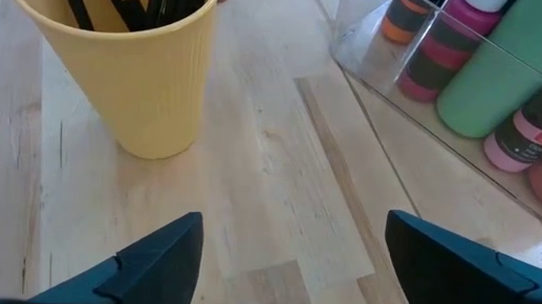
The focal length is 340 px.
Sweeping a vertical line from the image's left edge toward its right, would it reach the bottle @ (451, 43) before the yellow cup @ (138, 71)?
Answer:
no
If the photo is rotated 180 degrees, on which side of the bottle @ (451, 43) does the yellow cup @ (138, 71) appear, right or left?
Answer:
right
